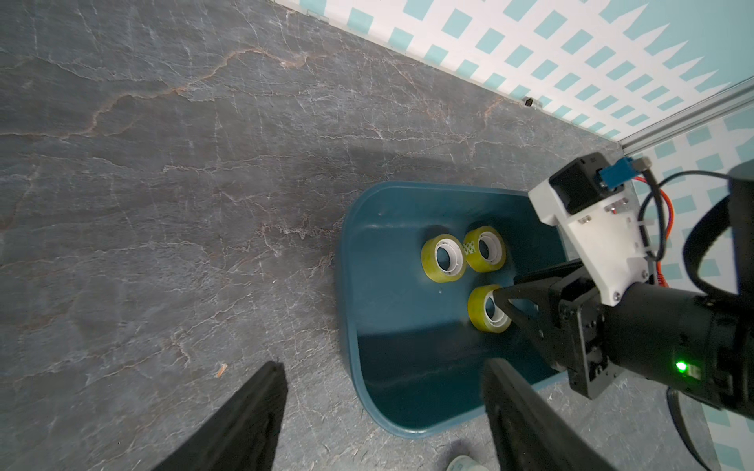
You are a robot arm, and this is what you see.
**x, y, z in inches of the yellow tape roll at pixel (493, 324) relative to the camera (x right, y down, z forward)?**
(4.7, 3.7, 10.8)

